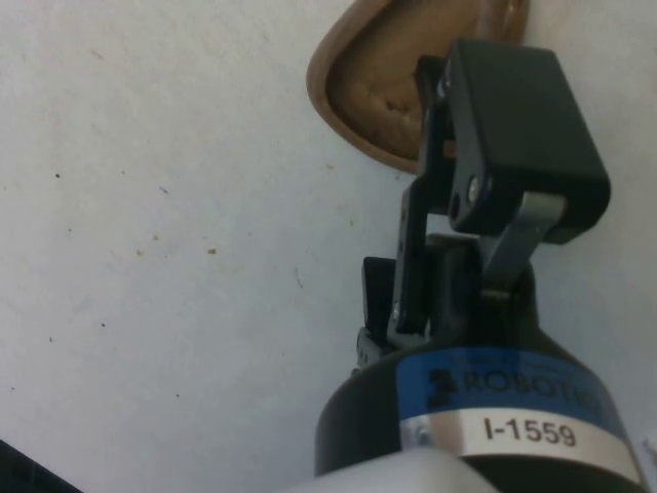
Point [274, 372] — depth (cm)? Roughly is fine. 39 centimetres
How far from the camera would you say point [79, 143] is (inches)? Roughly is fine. 13 inches
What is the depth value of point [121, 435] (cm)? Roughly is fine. 46 centimetres
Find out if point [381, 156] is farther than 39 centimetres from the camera no
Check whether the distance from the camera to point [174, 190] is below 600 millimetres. yes
